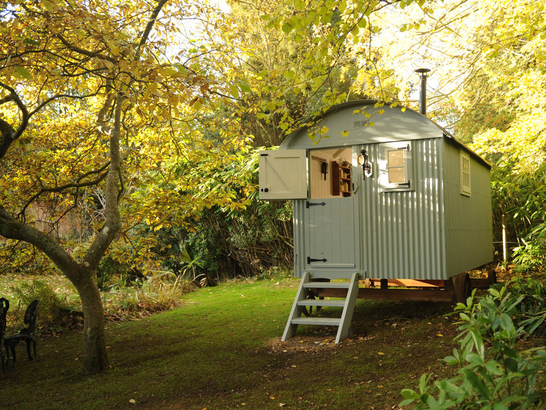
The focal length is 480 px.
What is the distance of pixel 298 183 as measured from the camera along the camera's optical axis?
7.61 meters

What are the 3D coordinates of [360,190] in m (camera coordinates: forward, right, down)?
(7.39, 1.36, -0.23)

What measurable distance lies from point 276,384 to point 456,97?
948 cm

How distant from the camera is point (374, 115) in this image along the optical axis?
731 centimetres

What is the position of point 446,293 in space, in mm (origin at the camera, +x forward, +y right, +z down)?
(7182, 2608, 1330)

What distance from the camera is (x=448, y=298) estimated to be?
23.5 feet

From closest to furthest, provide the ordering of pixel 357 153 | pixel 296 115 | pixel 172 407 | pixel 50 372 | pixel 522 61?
1. pixel 172 407
2. pixel 50 372
3. pixel 357 153
4. pixel 522 61
5. pixel 296 115

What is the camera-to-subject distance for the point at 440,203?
269 inches

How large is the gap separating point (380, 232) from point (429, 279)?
3.17ft

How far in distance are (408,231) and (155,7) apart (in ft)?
15.5

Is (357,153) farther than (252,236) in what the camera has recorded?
No

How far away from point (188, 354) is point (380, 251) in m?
3.15

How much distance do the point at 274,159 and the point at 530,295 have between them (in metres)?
4.06

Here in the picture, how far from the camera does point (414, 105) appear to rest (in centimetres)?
1446

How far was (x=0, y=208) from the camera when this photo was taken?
5574 millimetres

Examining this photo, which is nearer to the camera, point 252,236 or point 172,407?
point 172,407

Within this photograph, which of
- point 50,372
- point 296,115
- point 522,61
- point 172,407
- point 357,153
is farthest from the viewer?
point 296,115

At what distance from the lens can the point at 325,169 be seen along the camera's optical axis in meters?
10.3

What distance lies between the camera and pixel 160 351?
676cm

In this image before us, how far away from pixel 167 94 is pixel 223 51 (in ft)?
10.8

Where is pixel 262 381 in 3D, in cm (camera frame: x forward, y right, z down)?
(521, -11, 192)

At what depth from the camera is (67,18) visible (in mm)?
5061

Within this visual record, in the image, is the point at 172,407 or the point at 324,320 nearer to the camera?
the point at 172,407
